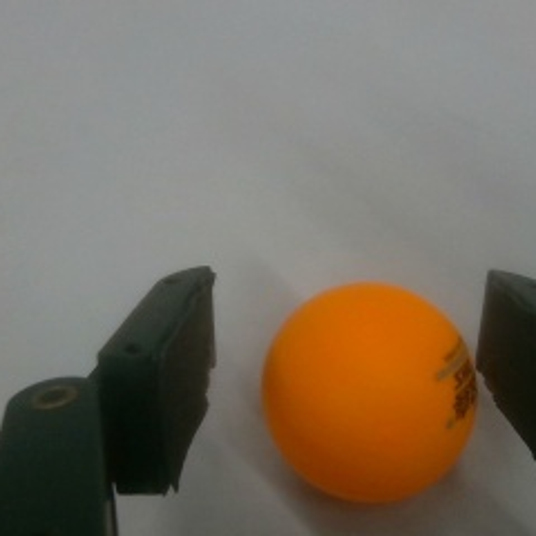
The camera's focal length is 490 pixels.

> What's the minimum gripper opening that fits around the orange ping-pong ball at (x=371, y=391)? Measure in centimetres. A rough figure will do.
about 4 cm
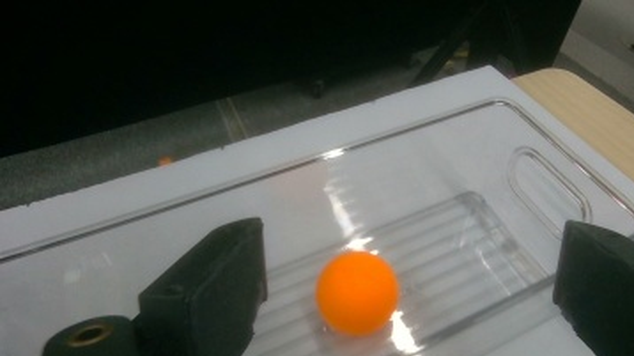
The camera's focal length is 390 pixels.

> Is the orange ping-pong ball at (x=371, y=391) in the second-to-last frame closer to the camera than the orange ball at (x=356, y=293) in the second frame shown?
yep
